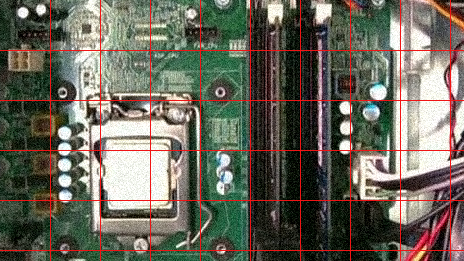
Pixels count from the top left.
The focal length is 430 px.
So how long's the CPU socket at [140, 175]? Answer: 6.6 cm or so.
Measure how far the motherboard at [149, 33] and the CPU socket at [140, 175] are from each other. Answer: About 6.6 cm, straight-line.
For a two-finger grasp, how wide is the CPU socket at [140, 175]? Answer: It's about 4.5 cm across.
